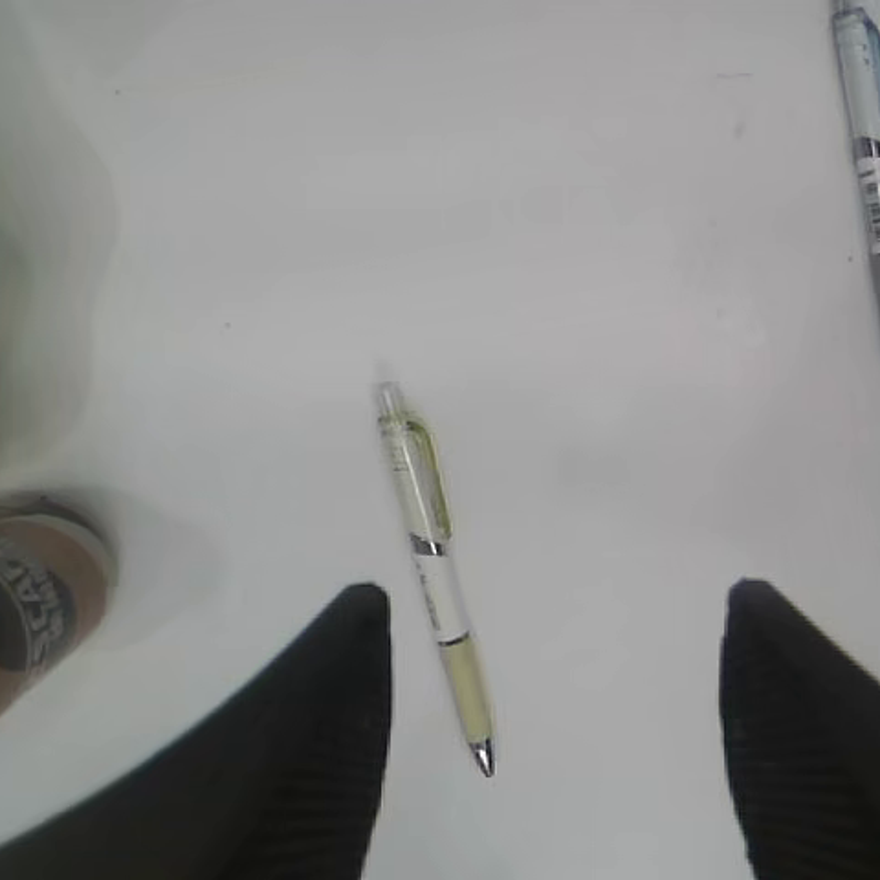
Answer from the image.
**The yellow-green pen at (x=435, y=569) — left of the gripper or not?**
Yes

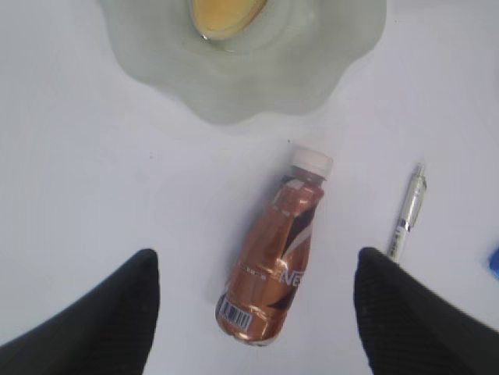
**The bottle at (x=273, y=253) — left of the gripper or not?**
No

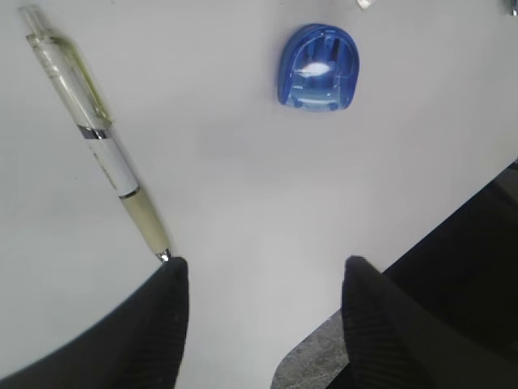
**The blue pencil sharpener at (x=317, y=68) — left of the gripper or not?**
No

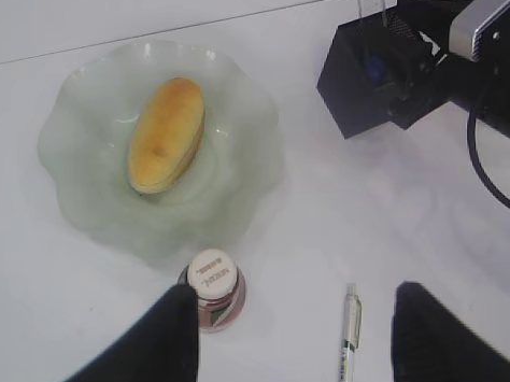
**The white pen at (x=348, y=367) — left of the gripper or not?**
No

